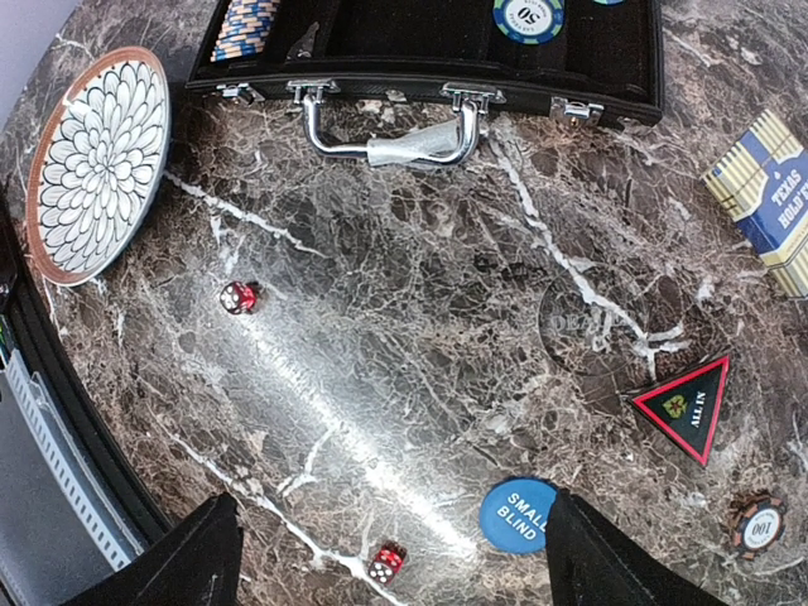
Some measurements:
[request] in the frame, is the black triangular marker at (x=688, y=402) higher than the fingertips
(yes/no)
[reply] Yes
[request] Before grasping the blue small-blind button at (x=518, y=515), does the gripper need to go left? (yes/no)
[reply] No
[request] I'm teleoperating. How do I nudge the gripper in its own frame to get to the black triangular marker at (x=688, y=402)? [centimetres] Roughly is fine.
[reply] right: 15 / down: 4 / forward: 8
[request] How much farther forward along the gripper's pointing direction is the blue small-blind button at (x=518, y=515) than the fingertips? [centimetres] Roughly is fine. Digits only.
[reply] 8
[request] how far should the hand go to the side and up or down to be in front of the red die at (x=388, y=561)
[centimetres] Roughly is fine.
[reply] left: 0 / down: 15
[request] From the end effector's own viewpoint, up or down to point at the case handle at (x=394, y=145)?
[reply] up
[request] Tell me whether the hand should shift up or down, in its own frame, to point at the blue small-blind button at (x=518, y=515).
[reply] down
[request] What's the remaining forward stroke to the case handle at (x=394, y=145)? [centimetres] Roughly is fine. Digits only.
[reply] 18
